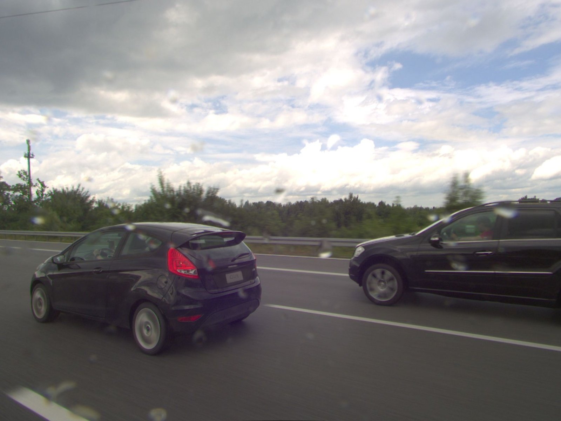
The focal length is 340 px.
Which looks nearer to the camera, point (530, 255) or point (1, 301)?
point (530, 255)

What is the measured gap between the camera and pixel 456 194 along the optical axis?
706 inches

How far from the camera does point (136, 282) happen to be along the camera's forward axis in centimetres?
395

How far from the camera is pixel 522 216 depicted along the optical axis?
5.22m

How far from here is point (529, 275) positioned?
4981mm

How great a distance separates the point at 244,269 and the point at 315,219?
17453 mm

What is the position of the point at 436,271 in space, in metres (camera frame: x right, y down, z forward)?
(2.53, 0.94, 5.57)

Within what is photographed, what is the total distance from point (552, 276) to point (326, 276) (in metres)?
5.26

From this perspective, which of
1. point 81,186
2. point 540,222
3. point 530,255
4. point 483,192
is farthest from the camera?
point 81,186

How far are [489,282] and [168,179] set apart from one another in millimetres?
23715

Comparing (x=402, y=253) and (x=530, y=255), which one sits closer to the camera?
(x=530, y=255)

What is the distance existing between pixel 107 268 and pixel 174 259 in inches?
42.1

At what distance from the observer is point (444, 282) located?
5.52 meters

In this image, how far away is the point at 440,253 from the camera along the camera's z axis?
563 centimetres

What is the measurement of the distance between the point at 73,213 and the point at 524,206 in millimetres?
39600

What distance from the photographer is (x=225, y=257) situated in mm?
3443

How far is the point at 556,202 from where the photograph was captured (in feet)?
16.8

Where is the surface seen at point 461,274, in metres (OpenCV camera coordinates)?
(2.87, 0.98, 5.44)

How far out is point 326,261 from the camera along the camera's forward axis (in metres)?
12.5

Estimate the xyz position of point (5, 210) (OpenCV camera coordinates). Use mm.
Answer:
(-38674, 34, 48333)

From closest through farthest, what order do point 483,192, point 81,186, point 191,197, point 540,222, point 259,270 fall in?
point 259,270
point 540,222
point 483,192
point 191,197
point 81,186

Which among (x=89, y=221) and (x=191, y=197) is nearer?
(x=191, y=197)

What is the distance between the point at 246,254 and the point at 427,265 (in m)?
3.98
